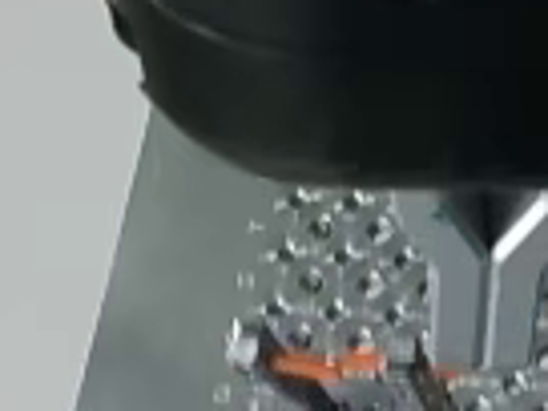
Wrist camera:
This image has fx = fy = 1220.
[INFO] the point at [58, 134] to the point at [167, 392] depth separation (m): 0.068
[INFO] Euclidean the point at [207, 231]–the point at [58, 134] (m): 0.080
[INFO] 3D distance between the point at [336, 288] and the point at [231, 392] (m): 0.048
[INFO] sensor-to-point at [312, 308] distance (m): 0.397
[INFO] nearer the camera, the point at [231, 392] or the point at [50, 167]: point at [231, 392]
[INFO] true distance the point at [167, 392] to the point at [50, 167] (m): 0.107
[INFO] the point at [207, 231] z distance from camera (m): 0.422
